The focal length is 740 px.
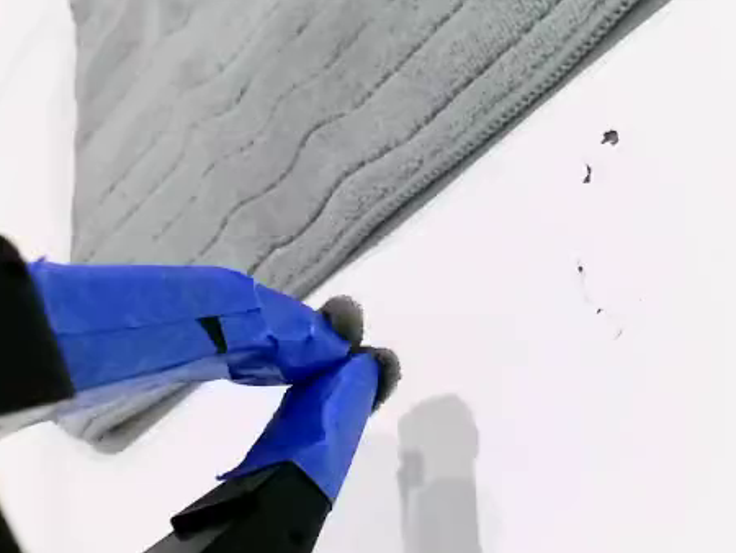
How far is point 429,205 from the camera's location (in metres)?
0.182

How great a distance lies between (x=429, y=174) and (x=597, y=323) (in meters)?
0.062

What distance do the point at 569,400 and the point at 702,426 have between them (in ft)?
0.084

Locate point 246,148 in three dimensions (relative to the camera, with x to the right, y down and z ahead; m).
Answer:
(-0.040, -0.042, 0.249)

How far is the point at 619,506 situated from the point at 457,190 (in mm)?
83

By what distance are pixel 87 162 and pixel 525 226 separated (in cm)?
25.9

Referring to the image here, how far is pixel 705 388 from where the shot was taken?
0.119 metres

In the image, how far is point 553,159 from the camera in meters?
0.157

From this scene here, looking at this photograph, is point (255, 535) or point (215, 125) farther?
point (215, 125)

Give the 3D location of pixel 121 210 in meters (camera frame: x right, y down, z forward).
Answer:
(-0.099, -0.027, 0.309)

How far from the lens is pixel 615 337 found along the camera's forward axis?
0.440ft

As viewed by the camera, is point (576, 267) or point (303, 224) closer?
point (576, 267)

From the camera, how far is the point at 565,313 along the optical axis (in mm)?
144

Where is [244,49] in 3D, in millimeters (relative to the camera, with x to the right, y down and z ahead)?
(-44, -82, 273)

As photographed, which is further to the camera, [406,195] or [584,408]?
[406,195]

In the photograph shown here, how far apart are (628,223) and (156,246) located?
0.608ft

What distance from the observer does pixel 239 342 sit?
0.337 feet

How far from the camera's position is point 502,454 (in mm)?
145

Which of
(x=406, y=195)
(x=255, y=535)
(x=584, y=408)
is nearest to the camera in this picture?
(x=255, y=535)

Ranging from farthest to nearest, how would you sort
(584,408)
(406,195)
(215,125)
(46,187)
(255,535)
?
(46,187) > (215,125) > (406,195) > (584,408) > (255,535)

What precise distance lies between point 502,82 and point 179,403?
140 millimetres

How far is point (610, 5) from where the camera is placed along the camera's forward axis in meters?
0.154

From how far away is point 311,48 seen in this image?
23.9 centimetres
